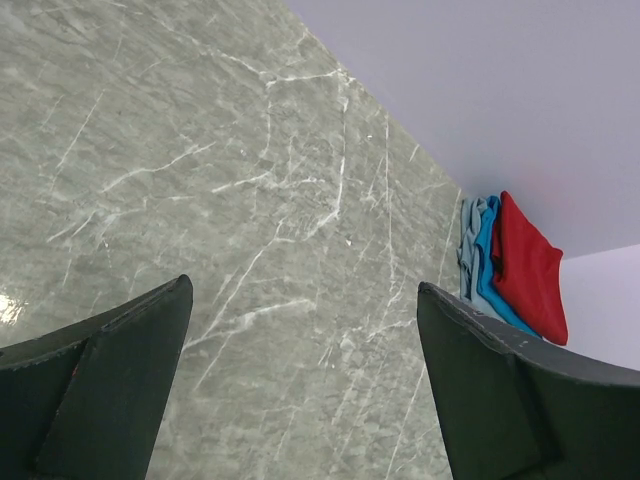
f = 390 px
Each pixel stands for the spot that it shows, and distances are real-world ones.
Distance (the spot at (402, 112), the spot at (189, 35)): 38.4 centimeters.
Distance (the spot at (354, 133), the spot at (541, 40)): 28.3 centimeters.
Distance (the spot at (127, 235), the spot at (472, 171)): 64.6 centimeters.
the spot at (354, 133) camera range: 59.0 centimeters.
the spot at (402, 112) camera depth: 67.7 centimeters.
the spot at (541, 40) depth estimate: 53.3 centimeters.
